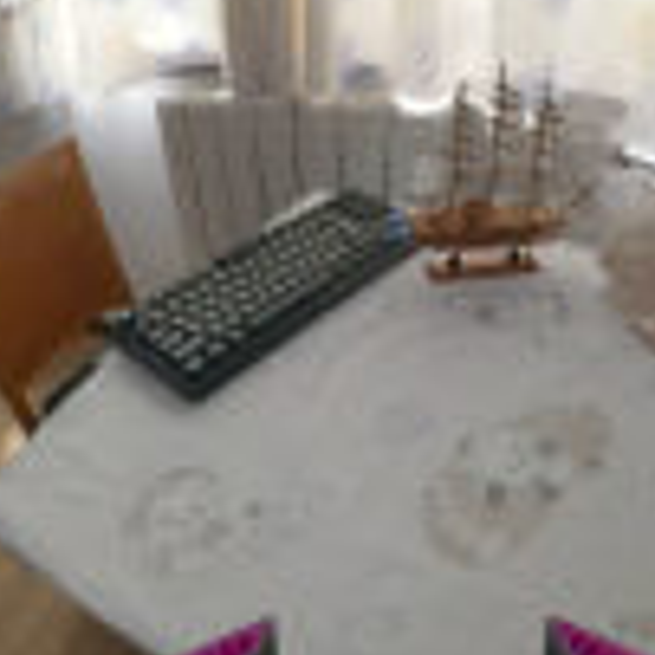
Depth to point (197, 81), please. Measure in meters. approximately 1.053 meters
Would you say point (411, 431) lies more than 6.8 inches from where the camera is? yes
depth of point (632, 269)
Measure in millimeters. approximately 527 millimeters
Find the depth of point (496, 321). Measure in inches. approximately 21.0 inches
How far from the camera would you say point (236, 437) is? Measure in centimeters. approximately 44.5 centimeters
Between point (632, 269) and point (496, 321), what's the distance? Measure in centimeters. approximately 16.1 centimeters
